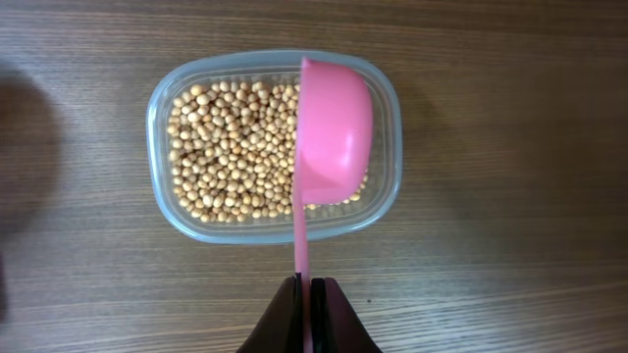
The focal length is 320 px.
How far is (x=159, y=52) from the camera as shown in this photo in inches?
9.89

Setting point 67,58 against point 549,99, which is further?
point 549,99

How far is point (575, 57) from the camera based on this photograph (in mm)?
296

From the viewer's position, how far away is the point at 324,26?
26.4cm

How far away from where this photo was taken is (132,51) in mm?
249

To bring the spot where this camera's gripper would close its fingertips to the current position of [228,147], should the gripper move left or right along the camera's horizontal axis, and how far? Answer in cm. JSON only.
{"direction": "left", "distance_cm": 5.7}

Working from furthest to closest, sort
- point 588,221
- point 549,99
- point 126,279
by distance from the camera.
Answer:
point 588,221
point 549,99
point 126,279

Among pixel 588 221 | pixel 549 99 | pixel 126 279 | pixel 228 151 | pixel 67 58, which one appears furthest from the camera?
pixel 588 221

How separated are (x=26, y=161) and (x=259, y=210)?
19.3 centimetres

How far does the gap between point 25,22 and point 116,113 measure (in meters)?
0.089

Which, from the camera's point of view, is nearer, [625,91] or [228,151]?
[228,151]

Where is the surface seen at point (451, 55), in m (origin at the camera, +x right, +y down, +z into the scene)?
(0.126, -0.107, 0.281)

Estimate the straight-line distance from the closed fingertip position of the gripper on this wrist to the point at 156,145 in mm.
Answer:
144

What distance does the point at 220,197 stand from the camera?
8.36 inches

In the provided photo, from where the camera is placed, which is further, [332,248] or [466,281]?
[466,281]

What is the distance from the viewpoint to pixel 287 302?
75 mm

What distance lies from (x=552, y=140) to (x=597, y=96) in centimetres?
6.0

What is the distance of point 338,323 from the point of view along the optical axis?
6.5cm

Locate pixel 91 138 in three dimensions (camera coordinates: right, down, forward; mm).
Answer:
(-175, -30, 252)

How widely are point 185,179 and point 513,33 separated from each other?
307 millimetres

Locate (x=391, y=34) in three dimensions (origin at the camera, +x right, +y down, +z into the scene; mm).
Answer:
(69, -122, 272)

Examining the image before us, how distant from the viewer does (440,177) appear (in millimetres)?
294

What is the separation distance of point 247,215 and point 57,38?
0.202 meters

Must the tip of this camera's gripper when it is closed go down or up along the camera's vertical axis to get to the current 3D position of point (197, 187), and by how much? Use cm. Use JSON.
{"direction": "up", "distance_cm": 2.7}

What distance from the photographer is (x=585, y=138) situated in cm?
30.8

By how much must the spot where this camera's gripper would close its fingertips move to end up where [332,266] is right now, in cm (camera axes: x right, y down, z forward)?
(2.0, 4.8, 19.6)

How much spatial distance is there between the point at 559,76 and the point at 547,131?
5.2 cm
